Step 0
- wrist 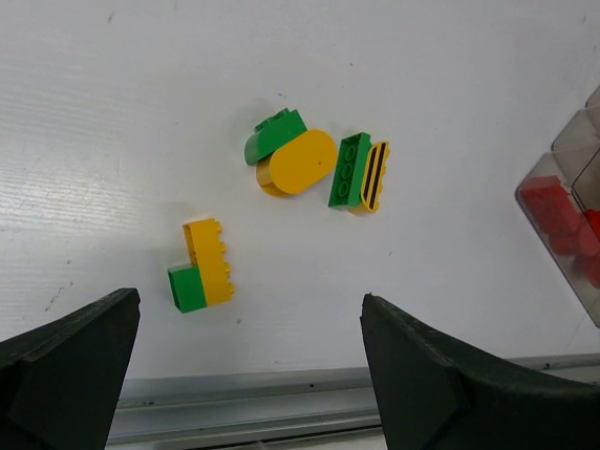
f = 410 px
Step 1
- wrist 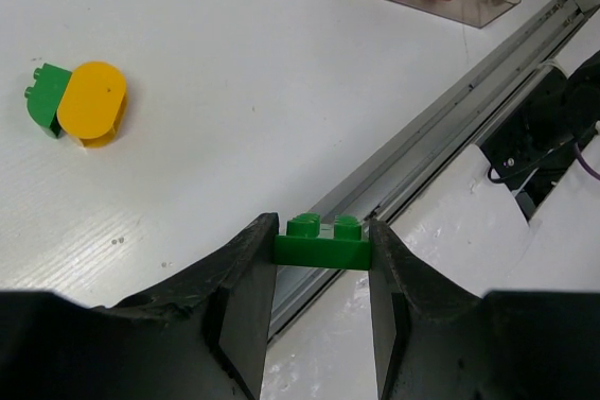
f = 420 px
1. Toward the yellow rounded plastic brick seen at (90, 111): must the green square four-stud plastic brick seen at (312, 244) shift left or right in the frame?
Left.
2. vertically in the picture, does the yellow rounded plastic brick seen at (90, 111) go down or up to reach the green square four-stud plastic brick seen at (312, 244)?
Down.
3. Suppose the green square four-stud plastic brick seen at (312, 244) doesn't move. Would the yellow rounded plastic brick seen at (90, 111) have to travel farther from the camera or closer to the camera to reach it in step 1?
Closer.
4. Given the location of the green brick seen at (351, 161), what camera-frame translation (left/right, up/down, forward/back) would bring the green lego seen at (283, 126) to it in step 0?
2.4 inches to the right, 0.8 inches down and 1.4 inches forward.
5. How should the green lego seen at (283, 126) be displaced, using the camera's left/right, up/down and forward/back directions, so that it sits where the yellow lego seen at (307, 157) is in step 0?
0.8 inches to the right, 0.9 inches down and 0.3 inches forward.
